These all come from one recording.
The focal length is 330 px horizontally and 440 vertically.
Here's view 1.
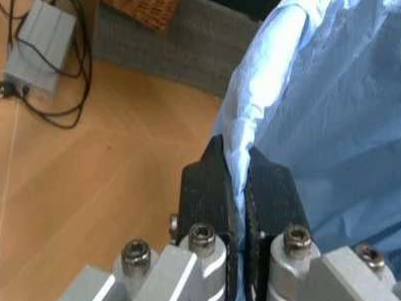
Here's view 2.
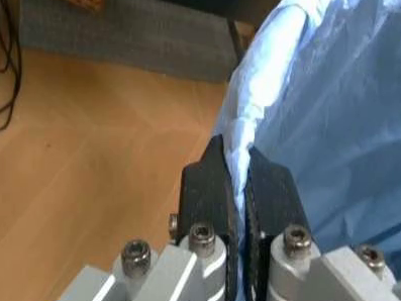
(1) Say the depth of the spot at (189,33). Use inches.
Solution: Approximately 47.7 in.
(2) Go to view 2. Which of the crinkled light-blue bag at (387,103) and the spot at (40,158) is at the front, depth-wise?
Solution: The crinkled light-blue bag at (387,103).
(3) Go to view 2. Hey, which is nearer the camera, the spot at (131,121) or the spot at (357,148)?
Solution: The spot at (357,148).
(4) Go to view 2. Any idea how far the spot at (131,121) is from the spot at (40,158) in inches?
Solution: Approximately 11.5 in.
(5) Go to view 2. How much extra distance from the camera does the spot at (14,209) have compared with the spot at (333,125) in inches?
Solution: Approximately 23.9 in.
